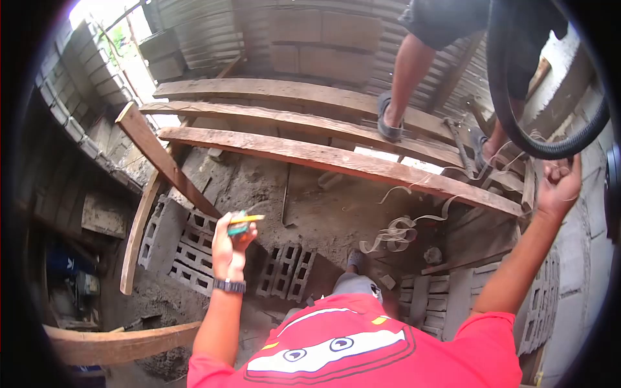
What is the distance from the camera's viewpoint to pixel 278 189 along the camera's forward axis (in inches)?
66.67

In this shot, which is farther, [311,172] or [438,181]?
[311,172]

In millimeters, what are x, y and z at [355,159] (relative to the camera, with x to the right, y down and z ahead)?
(130, -118, 648)

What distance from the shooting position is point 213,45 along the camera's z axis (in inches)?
46.64

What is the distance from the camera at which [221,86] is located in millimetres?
820

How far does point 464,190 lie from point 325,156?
540 mm

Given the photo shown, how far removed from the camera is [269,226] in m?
1.561

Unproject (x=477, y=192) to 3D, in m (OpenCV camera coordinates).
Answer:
(0.647, -0.008, 0.604)

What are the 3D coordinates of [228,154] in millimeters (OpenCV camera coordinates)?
(-836, -379, 1738)

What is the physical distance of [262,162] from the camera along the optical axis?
174.1cm

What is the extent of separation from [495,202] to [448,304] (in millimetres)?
598

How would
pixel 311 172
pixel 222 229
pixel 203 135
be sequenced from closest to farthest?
pixel 222 229
pixel 203 135
pixel 311 172

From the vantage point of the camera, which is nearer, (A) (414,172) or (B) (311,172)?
(A) (414,172)

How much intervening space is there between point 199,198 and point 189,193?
0.090 meters

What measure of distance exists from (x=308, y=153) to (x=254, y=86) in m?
0.483

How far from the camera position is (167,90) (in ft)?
2.817

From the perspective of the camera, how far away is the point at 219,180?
5.583 feet

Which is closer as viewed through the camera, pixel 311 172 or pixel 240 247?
pixel 240 247

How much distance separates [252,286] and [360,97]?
137.8 centimetres

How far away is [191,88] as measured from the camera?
83.2cm

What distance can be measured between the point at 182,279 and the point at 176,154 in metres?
1.327

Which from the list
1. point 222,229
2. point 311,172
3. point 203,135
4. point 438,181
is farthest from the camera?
point 311,172

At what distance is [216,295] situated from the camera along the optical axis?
12.93 inches
